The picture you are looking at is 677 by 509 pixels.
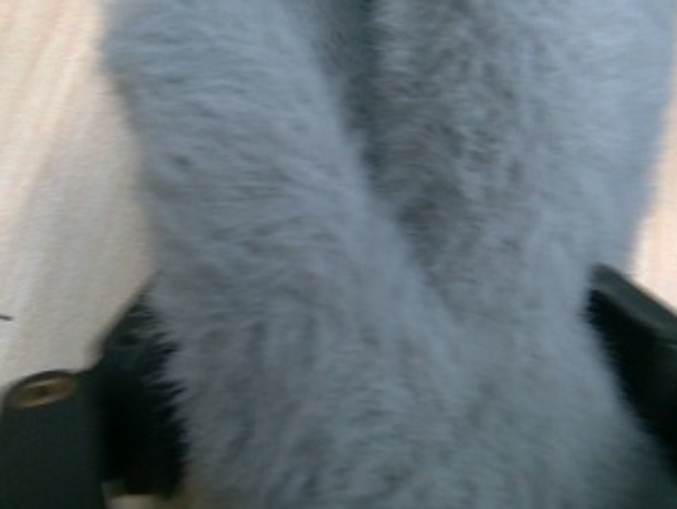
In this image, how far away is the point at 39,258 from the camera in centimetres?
10.4

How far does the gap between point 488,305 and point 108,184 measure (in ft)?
0.277

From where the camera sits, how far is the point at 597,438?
0.235 feet

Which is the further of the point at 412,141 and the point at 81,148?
the point at 81,148

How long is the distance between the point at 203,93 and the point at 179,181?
1.3 centimetres

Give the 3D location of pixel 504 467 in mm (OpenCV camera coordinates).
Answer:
(21, 27, 66)

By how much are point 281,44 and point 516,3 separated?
3.5cm

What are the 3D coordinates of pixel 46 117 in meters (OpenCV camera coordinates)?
(-0.065, -0.030, 0.113)

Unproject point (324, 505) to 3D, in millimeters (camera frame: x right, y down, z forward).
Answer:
(-2, 31, 64)

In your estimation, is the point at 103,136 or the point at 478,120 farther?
the point at 103,136

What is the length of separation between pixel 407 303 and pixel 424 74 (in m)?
0.034

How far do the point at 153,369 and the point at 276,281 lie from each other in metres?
0.023

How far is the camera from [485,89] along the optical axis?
75 millimetres

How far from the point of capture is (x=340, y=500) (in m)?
0.063

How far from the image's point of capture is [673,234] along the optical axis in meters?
0.151

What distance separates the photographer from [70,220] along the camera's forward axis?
4.24 inches

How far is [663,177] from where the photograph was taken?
0.516 feet

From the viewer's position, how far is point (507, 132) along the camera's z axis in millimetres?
75

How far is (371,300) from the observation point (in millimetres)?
70

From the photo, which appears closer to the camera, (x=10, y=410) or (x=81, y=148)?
(x=10, y=410)
